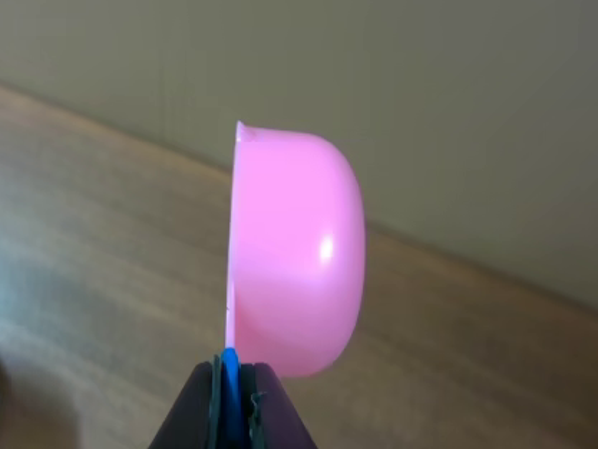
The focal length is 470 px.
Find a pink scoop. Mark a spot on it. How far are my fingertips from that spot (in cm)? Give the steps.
Where the fingertips would meet: at (235, 386), depth ≈ 9.5 cm
Pink scoop: at (296, 243), depth ≈ 11.5 cm
Forward = object depth - fingertip depth = 11.5 - 9.5 = 2.0 cm
Right of the fingertips ≈ 1.5 cm
Down from the fingertips ≈ -2.8 cm
Distance = sqrt(forward^2 + right^2 + down^2) = sqrt(2.0^2 + 1.5^2 + (-2.8)^2) = 3.8 cm
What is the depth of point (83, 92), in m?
0.497
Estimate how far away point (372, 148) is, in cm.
40.4
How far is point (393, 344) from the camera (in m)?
0.393
